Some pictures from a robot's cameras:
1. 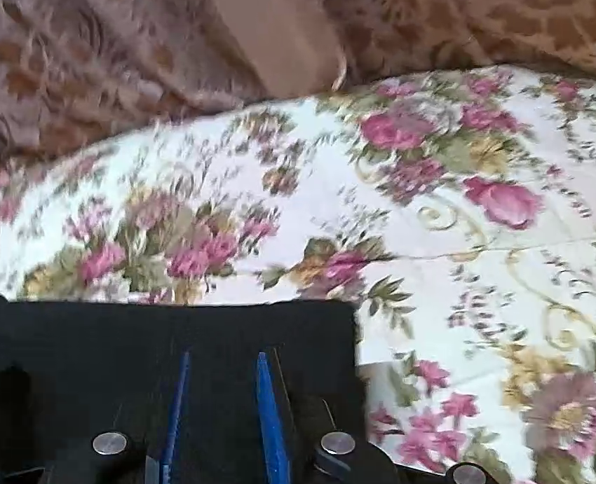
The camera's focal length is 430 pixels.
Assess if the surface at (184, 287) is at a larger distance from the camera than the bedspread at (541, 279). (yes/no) Yes
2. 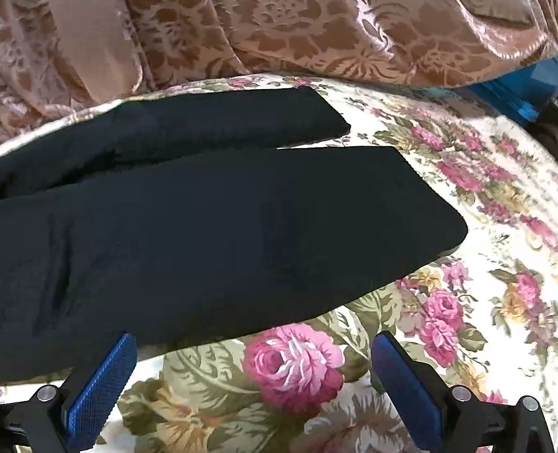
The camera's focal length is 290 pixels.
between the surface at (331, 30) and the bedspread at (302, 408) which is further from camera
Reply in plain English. I'd go with the surface at (331, 30).
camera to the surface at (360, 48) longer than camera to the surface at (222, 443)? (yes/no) Yes
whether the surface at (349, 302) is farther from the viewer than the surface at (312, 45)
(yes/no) No
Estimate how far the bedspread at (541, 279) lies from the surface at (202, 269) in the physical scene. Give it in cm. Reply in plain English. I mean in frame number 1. Somewhere around 24.3 cm.
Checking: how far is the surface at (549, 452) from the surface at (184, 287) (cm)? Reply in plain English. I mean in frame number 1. Just about 26.5 cm.
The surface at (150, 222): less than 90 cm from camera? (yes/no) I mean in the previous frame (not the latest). Yes
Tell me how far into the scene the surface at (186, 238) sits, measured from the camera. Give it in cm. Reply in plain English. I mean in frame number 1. About 35.3 cm.
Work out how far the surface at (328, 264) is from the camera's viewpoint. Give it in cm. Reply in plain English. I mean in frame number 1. 30.3 cm from the camera.
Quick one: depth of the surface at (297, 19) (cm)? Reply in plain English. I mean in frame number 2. Depth: 35.9 cm.
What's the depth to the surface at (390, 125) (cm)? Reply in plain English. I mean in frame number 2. Maybe 35.3 cm.
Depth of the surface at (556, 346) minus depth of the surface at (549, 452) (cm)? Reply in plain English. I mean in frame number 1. It's 4.0 cm farther away.
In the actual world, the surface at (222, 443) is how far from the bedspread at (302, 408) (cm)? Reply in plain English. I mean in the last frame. Straight line: 4.3 cm.
